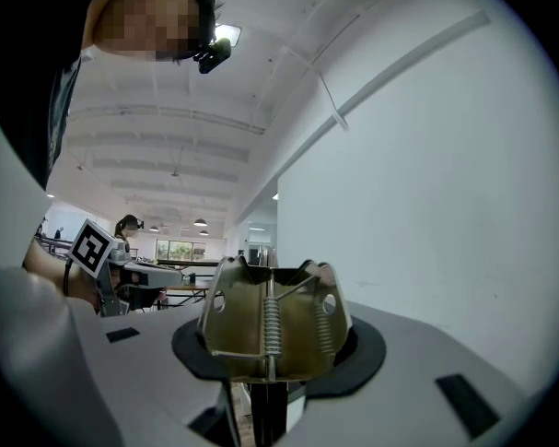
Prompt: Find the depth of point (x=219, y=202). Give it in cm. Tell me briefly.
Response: The camera is 520.4 centimetres from point (x=219, y=202).

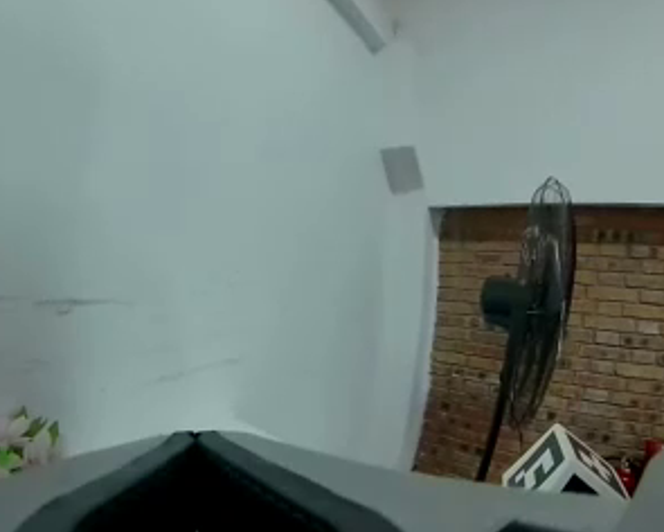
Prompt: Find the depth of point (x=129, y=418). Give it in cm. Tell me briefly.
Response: The camera is 48.8 centimetres from point (x=129, y=418).

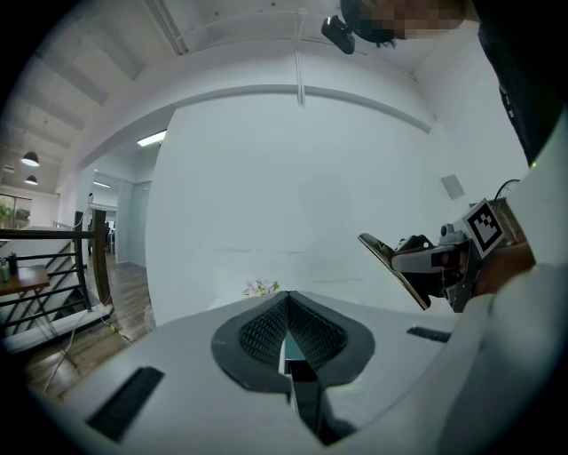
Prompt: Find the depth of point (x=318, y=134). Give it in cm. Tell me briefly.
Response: The camera is 70.7 centimetres from point (x=318, y=134).

